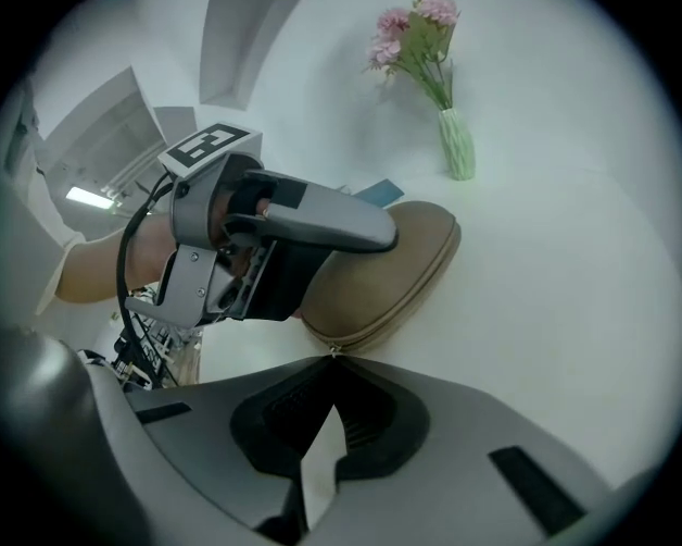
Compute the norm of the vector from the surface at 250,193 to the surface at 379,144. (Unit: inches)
I get 15.9 in.

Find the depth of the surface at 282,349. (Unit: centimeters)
19.5 cm from the camera.

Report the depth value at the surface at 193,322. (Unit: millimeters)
Depth: 94 mm.

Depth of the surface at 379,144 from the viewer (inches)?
It's roughly 13.9 in from the lens.

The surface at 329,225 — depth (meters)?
Estimated at 0.102 m.

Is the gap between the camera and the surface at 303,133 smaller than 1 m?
yep

